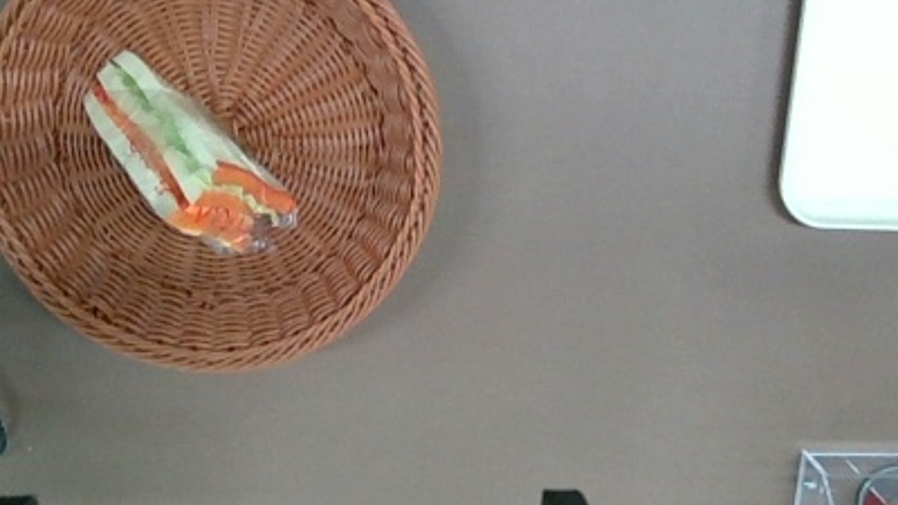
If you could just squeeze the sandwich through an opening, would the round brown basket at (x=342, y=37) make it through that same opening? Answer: no
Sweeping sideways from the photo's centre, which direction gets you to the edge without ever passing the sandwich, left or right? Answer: right
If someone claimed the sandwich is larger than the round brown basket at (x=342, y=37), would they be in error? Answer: yes
